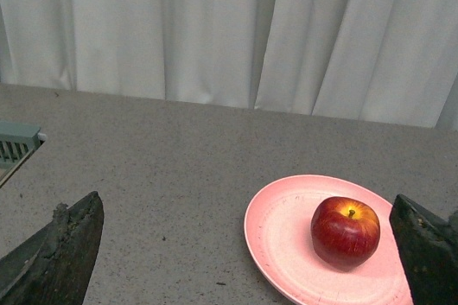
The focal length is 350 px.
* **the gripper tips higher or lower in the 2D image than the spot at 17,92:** lower
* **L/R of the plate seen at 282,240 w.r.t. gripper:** right
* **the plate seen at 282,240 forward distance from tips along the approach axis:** 243 millimetres
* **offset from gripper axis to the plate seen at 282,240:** 81 millimetres right, 267 millimetres down
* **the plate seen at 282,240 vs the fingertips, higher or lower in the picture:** lower
